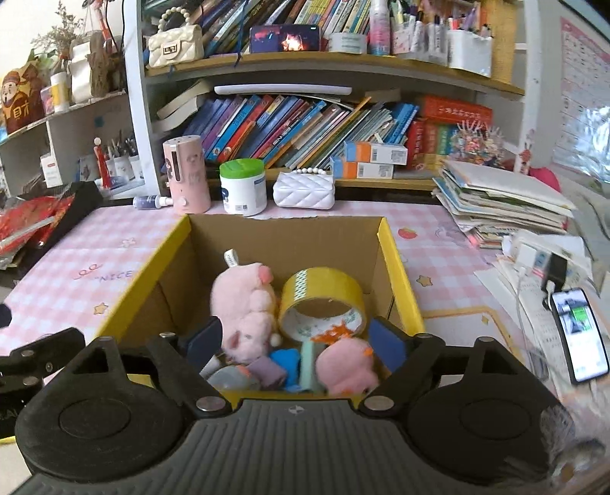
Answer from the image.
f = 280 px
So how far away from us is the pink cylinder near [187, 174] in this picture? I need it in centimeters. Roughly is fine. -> I'd estimate 54 cm.
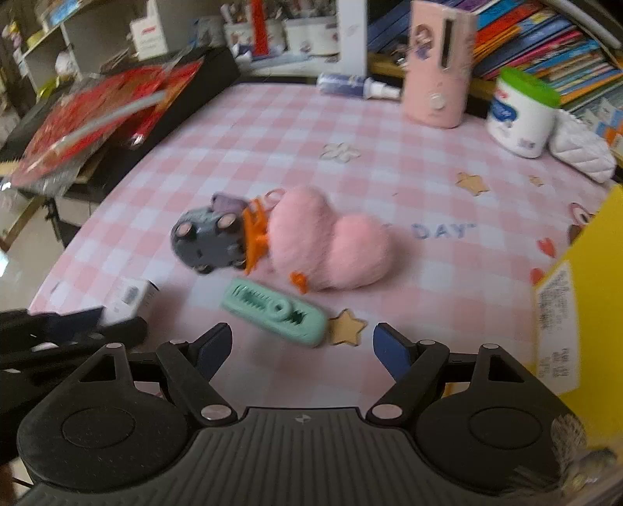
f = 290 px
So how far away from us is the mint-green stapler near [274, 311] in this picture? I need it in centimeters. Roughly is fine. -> I'd estimate 18 cm.
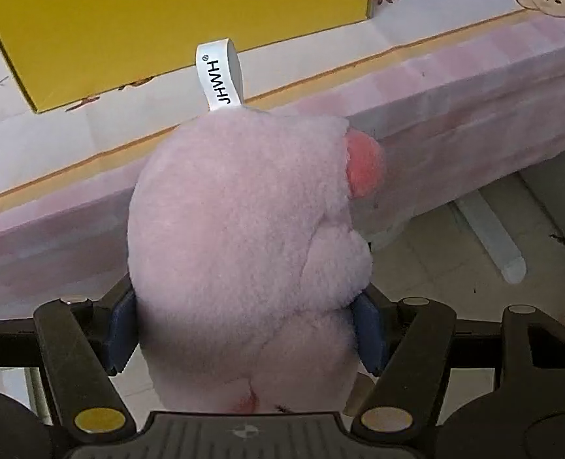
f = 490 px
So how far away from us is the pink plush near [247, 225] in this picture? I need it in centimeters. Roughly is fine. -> I'd estimate 11 cm.
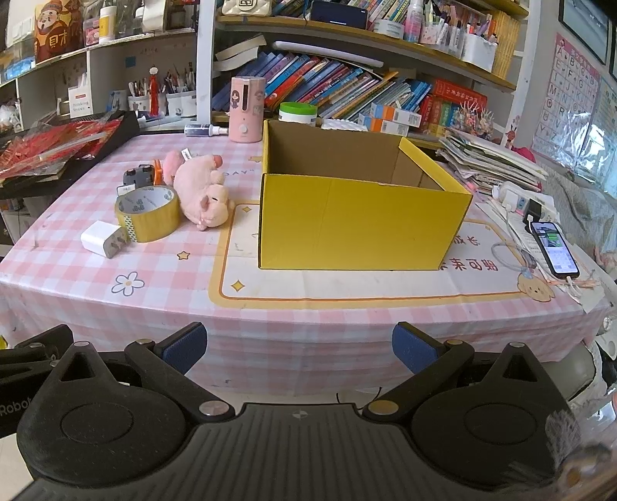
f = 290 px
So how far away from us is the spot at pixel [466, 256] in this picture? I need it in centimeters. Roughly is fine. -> I'd estimate 41 cm.
